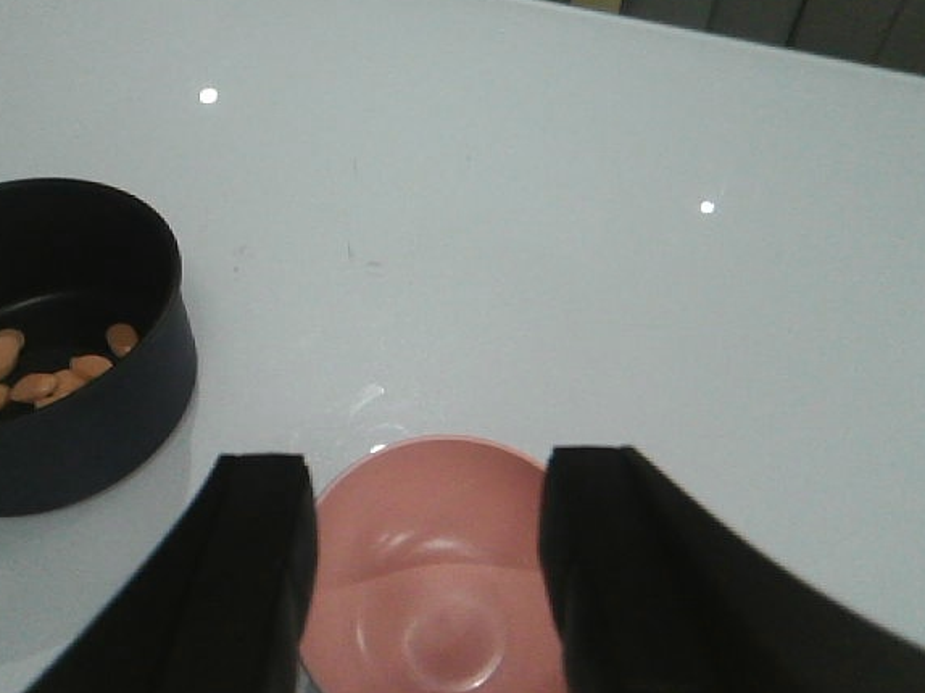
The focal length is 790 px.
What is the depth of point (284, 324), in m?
0.500
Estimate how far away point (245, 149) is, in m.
0.631
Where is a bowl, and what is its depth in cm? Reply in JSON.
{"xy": [50, 258], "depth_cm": 48.4}
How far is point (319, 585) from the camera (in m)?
0.366
